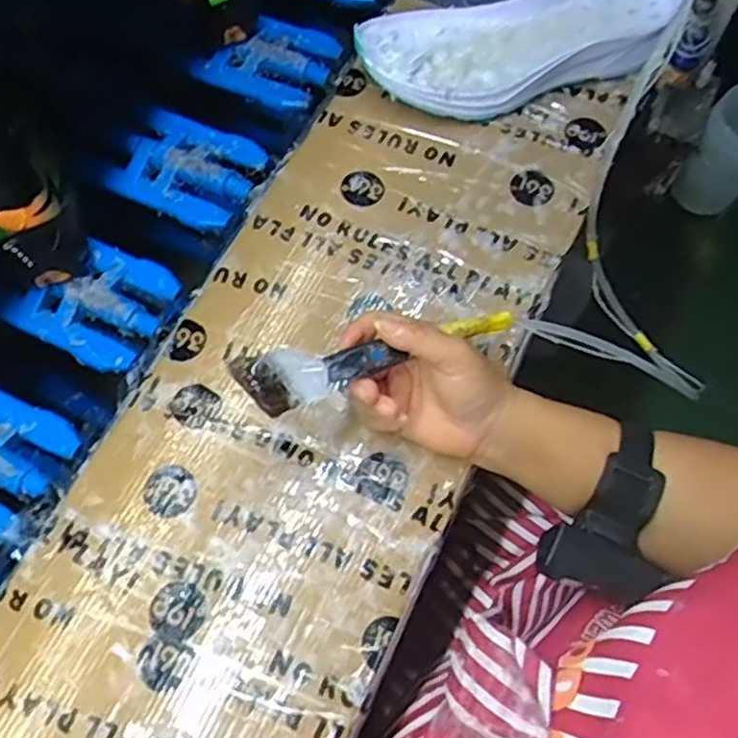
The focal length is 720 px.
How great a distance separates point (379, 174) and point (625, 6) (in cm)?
28.4

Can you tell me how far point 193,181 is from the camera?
0.625 metres

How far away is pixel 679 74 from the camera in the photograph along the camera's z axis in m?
0.634

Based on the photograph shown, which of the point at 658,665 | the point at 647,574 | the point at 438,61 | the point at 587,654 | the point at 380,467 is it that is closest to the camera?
the point at 658,665

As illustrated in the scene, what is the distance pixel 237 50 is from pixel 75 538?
0.466m

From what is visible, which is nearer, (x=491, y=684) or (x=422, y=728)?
(x=491, y=684)

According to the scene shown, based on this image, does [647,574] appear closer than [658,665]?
No

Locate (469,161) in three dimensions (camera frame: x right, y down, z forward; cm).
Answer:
(8.3, -17.1, 58.6)

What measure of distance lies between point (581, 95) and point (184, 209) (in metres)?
0.359

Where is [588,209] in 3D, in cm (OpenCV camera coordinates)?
(17.5, -12.7, 56.4)

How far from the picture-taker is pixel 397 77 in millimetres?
564

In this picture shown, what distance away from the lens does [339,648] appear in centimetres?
44.6

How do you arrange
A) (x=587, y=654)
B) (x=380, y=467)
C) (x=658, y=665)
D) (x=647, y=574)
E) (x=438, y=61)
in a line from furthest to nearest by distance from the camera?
(x=438, y=61)
(x=380, y=467)
(x=647, y=574)
(x=587, y=654)
(x=658, y=665)

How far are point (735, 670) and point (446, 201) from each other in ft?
1.322

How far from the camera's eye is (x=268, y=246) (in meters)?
0.553

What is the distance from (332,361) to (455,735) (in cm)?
23.4

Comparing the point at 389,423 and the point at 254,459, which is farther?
the point at 254,459

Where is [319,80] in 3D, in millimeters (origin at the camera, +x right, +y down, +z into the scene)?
(-46, -271, 666)

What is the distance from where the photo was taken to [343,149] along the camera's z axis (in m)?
0.589

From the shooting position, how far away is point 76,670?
1.461ft

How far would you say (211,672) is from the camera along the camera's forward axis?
44.4cm

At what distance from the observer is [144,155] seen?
0.628m

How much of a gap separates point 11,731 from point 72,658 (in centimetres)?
4.9
